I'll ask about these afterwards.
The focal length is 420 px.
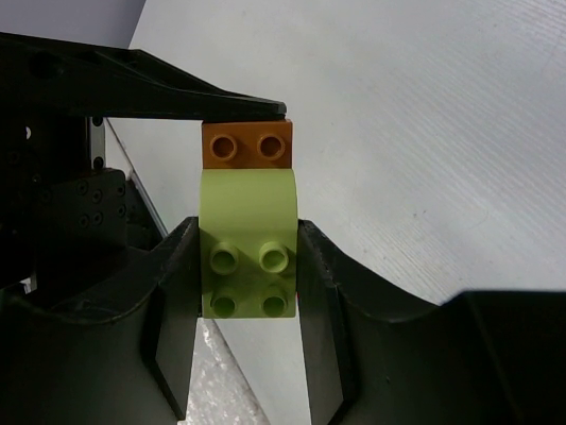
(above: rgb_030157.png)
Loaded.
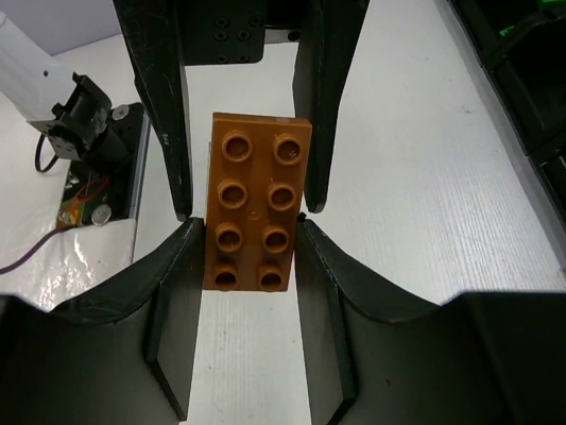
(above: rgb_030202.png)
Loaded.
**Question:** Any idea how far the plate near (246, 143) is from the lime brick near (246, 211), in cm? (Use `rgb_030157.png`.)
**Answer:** 2.4 centimeters

